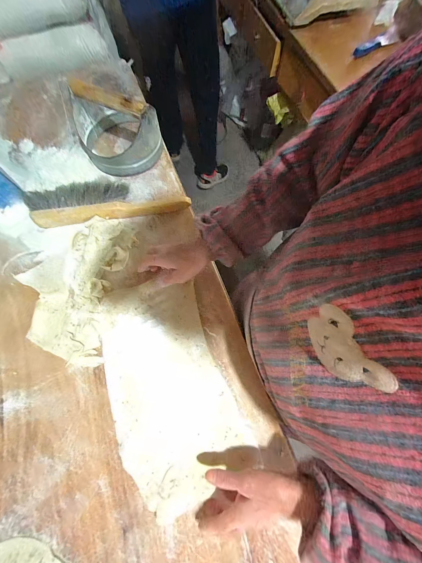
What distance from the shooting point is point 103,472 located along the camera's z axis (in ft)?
1.210

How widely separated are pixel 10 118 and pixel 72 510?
859 mm

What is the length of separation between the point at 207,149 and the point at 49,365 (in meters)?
1.853

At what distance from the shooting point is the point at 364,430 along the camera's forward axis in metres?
0.180

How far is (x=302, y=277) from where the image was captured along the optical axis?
0.696 feet

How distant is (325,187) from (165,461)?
0.451 m

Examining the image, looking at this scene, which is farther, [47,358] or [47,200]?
[47,200]

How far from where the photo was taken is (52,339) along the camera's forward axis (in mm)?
430

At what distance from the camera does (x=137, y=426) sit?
1.248ft

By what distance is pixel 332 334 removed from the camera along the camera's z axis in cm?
19.2

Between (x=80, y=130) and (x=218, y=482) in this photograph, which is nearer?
(x=218, y=482)

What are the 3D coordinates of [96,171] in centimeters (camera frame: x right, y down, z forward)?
(-26.3, -25.2, 54.7)

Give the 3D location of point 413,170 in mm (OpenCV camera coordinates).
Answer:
(125, -68, 147)

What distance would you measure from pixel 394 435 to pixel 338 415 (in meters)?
0.037

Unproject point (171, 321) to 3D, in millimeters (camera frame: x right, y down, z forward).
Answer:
(-72, 73, 435)

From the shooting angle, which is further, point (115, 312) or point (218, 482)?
point (115, 312)

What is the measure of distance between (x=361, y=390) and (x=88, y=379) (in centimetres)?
40.7

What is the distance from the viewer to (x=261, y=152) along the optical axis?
5.895ft

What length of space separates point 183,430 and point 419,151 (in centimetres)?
43.3

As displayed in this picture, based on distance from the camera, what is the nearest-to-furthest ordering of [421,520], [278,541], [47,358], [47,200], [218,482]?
1. [421,520]
2. [218,482]
3. [278,541]
4. [47,358]
5. [47,200]

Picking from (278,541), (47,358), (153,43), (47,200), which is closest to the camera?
(278,541)

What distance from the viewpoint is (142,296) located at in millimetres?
451

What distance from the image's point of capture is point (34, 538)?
13.40 inches
